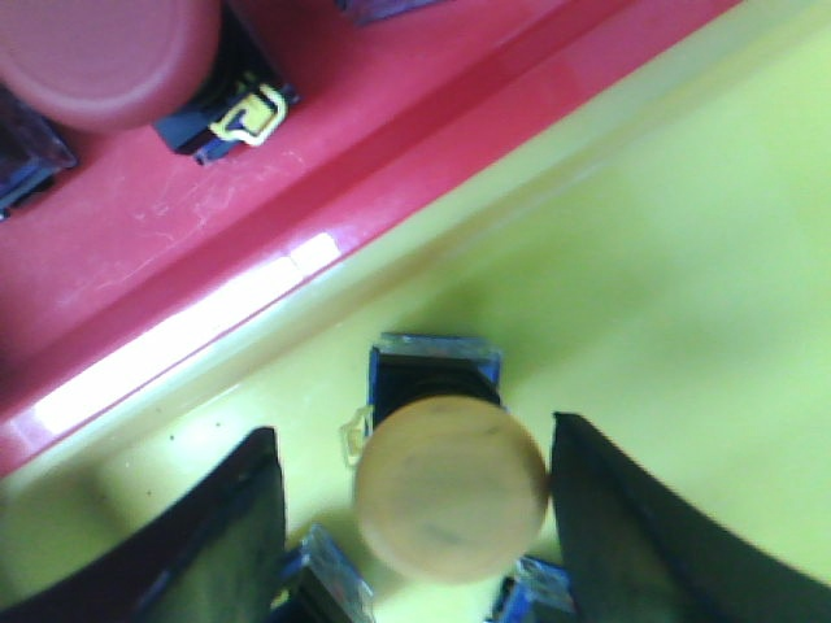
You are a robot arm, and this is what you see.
Q: With pixel x growing to the right, is the gripper's x-coordinate smaller or larger than the red button near 105,52's in the camera image?
Options: smaller | larger
A: larger
Q: If the camera image were mistakenly flipped horizontally, would the red button near 105,52 appear to the right or left of the gripper?
Options: left | right
A: right
Q: In a NumPy image array indexed as img[row, col] with row 0 at the top, is the row index of the red button near 105,52 smaller than that of the yellow button near 451,488?
Options: yes | no
A: yes
Q: Which thirds line could the yellow tray near 675,258 reach without crossing the centre of the frame: left or right?
Options: right | left
A: right
